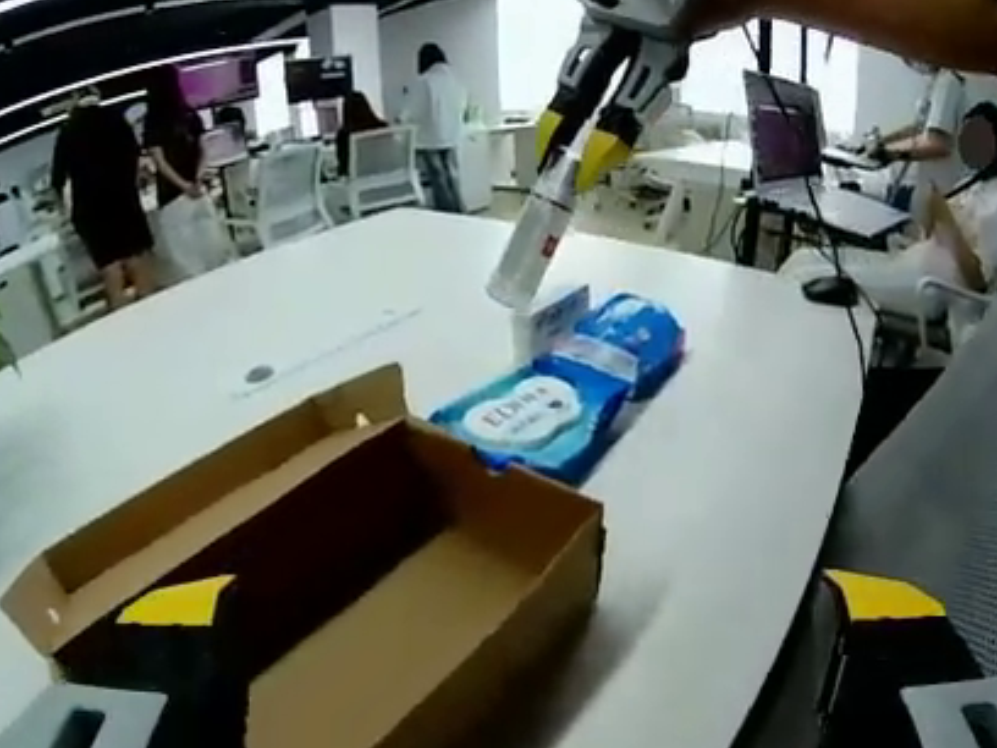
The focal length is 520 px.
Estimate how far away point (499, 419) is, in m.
0.429
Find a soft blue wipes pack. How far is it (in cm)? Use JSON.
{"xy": [546, 416], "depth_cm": 43.0}
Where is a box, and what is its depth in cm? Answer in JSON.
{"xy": [409, 575], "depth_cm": 32.1}
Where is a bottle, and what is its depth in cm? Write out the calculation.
Position in the image: (551, 204)
Edges: (504, 304), (575, 154)
Apparent size = sqrt((575 - 504)^2 + (304 - 154)^2) = 166 px
Physical size: about 11.8 cm
Distance from the camera = focal length * physical size / apparent size = 520 * 11.8 / 166 = 37.0 cm
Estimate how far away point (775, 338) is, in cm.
61.2
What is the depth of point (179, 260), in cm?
225.8
